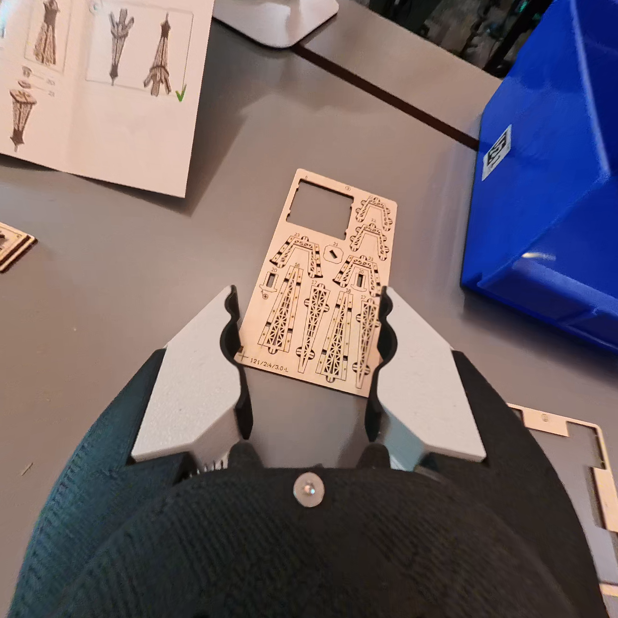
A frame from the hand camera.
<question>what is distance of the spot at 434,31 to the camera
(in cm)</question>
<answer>About 195.9 centimeters</answer>
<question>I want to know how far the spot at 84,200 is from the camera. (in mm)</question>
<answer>About 170 millimeters</answer>
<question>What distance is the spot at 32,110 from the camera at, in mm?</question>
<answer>About 163 millimeters</answer>
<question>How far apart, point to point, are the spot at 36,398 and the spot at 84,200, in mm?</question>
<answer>About 124 millimeters</answer>
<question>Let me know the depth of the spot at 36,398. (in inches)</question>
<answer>About 5.0 inches</answer>
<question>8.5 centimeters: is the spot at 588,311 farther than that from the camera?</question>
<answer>Yes</answer>
